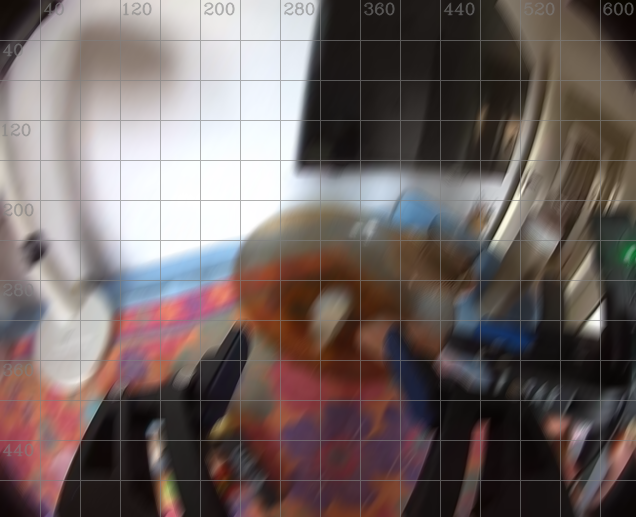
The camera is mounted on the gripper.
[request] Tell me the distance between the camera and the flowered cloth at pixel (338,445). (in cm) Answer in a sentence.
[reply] The distance between the lens and the flowered cloth at pixel (338,445) is 18.7 cm.
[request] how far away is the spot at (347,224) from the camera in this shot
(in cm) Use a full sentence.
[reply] The camera's distance to the spot at (347,224) comes out to 37.8 cm.
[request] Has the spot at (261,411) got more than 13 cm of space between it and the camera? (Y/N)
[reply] Y.
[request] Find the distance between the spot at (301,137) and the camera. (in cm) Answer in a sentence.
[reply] The spot at (301,137) lies at roughly 25.4 cm from the camera.
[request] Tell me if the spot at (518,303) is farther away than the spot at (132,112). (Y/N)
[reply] Y.
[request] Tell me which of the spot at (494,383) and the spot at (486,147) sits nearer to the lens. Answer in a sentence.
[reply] Of the spot at (494,383) and the spot at (486,147), the camera is closer to the spot at (494,383).
